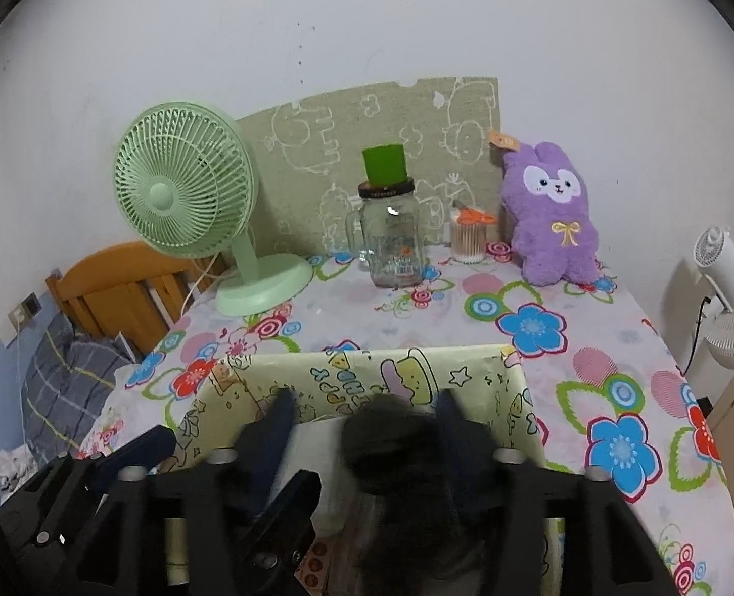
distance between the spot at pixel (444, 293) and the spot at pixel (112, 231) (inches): 32.0
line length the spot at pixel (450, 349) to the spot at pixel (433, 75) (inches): 16.7
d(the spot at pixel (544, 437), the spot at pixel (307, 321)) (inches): 12.0
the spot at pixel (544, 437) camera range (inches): 7.9
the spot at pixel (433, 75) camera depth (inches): 14.8
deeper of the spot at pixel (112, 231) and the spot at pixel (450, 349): spot at pixel (112, 231)
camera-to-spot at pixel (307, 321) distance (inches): 15.6
